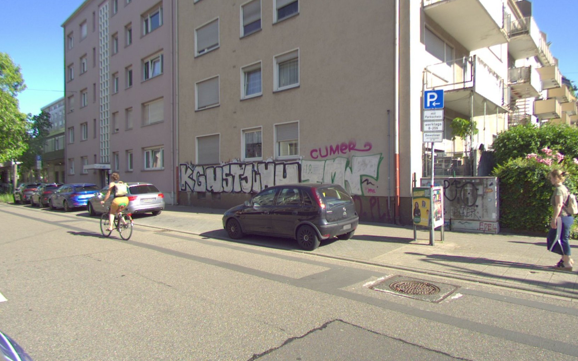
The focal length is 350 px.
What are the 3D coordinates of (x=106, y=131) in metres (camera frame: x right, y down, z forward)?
(-13.73, -3.61, 26.96)

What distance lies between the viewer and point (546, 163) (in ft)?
27.2

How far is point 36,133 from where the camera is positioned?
107ft

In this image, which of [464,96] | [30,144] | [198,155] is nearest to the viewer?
[464,96]

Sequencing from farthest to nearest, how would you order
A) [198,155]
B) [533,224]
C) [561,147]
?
[198,155]
[561,147]
[533,224]

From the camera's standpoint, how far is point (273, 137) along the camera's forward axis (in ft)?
47.8

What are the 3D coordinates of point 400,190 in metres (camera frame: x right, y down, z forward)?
(3.43, 0.30, 10.79)

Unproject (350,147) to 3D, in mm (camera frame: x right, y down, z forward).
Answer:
(2113, -1085, 12025)

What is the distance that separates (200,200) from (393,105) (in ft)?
37.2

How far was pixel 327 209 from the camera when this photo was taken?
7.44 metres

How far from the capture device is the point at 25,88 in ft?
159

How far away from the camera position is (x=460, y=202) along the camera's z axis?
30.6 ft

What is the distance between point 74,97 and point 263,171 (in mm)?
25146

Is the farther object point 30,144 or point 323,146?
point 30,144

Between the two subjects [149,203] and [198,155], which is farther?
[198,155]

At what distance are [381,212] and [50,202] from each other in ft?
63.0

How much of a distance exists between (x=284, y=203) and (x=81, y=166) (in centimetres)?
2863

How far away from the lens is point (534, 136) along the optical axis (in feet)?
31.3

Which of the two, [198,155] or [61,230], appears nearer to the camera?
[61,230]

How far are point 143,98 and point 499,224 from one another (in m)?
20.7

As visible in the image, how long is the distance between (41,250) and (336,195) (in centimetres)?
684

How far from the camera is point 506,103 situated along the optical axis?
13386 millimetres

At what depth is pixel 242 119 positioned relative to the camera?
52.1 ft
